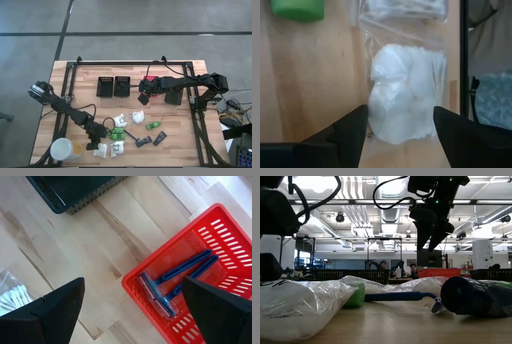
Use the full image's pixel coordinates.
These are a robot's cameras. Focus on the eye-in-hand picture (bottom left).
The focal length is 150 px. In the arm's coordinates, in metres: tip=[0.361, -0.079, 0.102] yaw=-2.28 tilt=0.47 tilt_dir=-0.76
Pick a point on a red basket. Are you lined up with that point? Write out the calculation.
Red basket: pixel (235, 231)
Where the gripper would land: (130, 282)
Gap right in the picture: about 0.127 m
Gap up in the picture: about 0.060 m
Picture right, in the arm's axes = (cos(yaw), sin(yaw)) = (cos(-2.28), sin(-2.28)) = (-0.651, -0.759)
Picture up, in the arm's axes = (-sin(yaw), cos(yaw)) = (0.759, -0.651)
Move = gap right * picture right + gap up * picture up = 0.127 * (-0.651, -0.759) + 0.060 * (0.759, -0.651) = (-0.037, -0.135) m
New position = tip + move = (0.361, -0.079) + (-0.037, -0.135) = (0.324, -0.214) m
Distance to move = sqrt((-0.037)^2 + (-0.135)^2) = 0.140 m
Lined up (within 0.02 m)? 0.140 >= 0.02, so no
